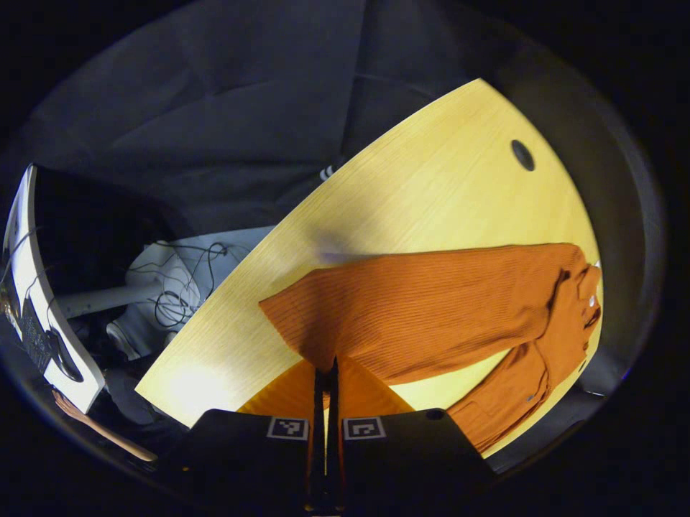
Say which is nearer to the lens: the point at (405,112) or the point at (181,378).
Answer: The point at (181,378) is closer.
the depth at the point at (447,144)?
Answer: I'd estimate 8.0 inches.
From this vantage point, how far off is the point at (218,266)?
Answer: Its depth is about 36.8 inches.
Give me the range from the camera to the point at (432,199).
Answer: Around 7.8 inches.
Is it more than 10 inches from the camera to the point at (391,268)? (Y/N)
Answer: N
